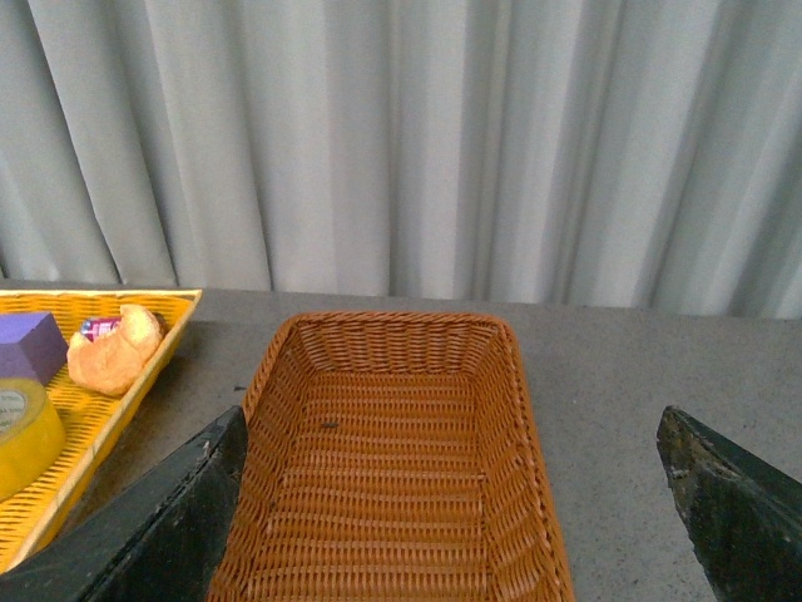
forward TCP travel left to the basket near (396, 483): 21.1 cm
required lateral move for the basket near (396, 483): left
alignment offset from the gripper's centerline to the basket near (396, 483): 1.3 cm left, 26.6 cm down
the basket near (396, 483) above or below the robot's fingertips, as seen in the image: below
